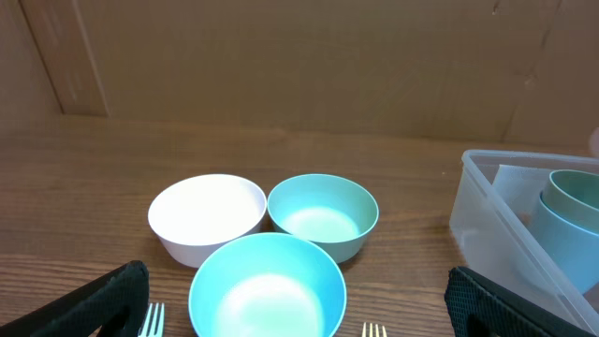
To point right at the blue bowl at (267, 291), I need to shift 3.0 centimetres left and 15.1 centimetres down.
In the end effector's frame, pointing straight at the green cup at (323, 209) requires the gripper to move down.
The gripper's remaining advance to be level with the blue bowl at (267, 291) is 13.0 centimetres.
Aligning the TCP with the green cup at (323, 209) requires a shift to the right.
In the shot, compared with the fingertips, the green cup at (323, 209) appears higher.
